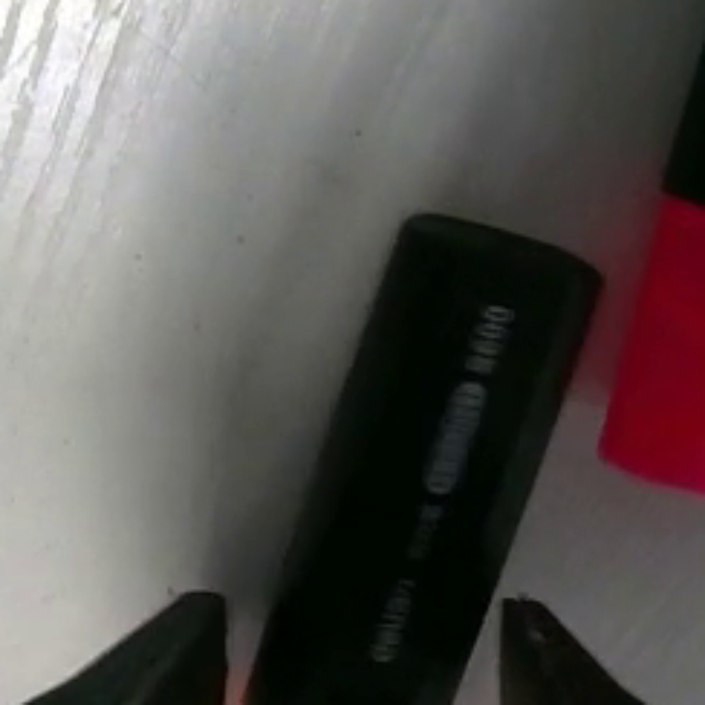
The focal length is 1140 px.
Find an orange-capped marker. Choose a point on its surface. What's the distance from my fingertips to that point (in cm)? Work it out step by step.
Where the fingertips would meet: at (359, 621), depth ≈ 14.9 cm
Orange-capped marker: at (469, 345), depth ≈ 12.3 cm
Forward = object depth - fingertip depth = 12.3 - 14.9 = -2.6 cm
Right of the fingertips ≈ 1.3 cm
Down from the fingertips ≈ -3.3 cm
Distance = √(forward² + right² + down²) = √((-2.6)² + 1.3² + (-3.3)²) = 4.4 cm
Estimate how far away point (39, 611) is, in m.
0.153
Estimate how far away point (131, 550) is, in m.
0.149
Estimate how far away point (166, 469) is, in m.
0.143
